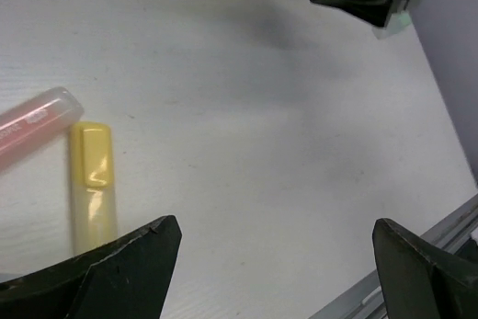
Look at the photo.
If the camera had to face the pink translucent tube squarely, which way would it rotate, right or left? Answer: left
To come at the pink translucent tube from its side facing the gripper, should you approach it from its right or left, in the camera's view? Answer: right
